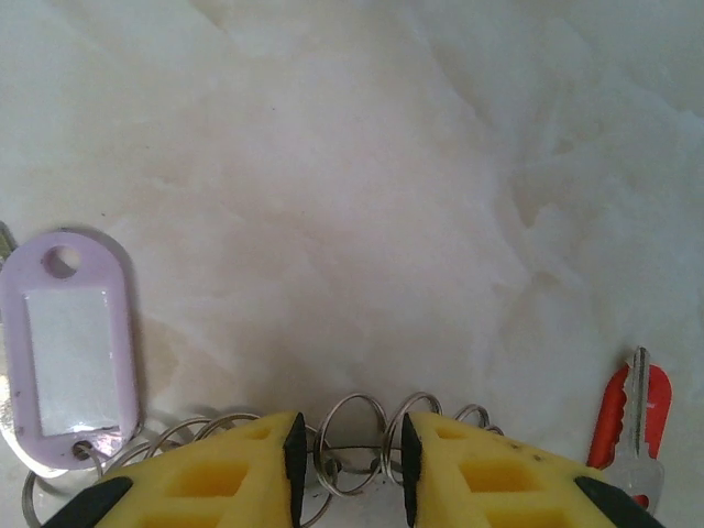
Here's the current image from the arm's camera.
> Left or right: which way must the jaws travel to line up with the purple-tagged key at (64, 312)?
left
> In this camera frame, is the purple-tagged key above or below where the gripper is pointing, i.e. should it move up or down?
up
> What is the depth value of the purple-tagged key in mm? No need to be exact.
around 87 mm
